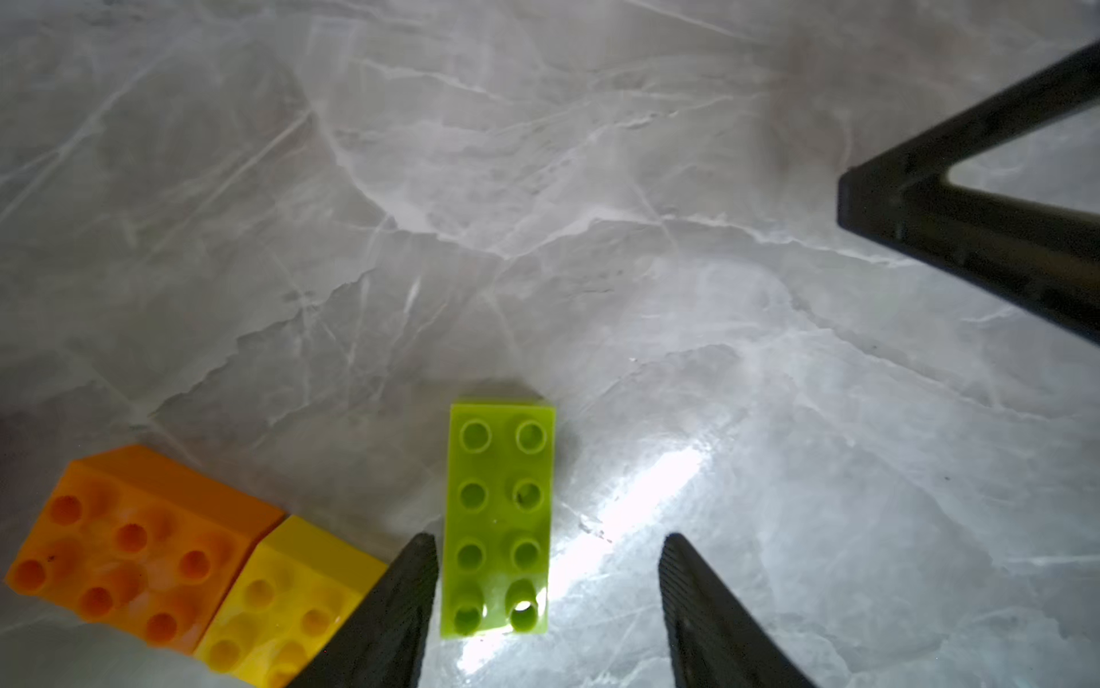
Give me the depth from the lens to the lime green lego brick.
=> 0.112 metres
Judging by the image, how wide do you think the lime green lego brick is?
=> 0.031 metres
